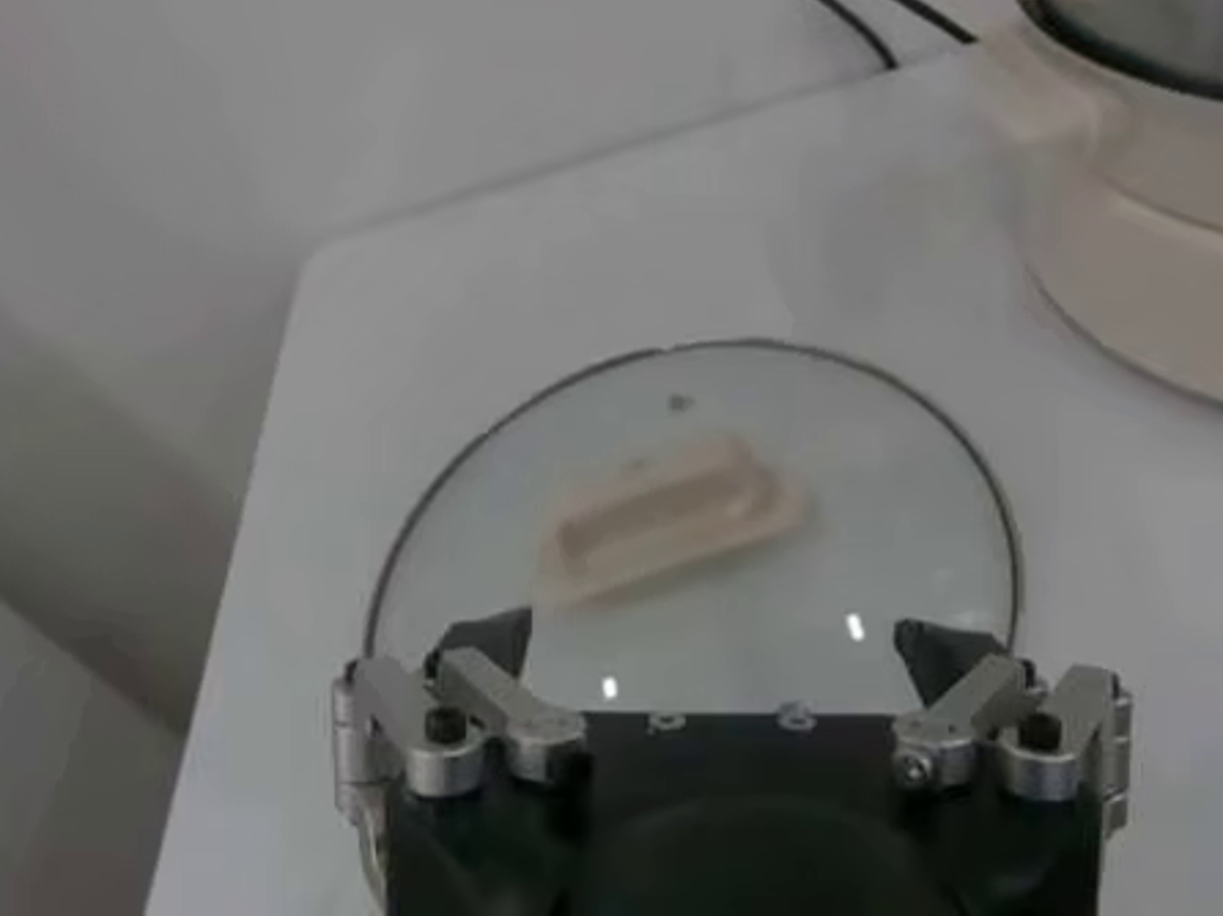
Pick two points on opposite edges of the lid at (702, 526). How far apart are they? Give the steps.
Real size ≈ 27.5 cm
Endpoints: (407, 526), (1010, 526)
Apparent size = 1010 - 407 = 603 px
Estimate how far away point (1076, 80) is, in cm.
35.0
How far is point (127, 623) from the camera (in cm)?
86.1
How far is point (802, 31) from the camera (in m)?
0.637
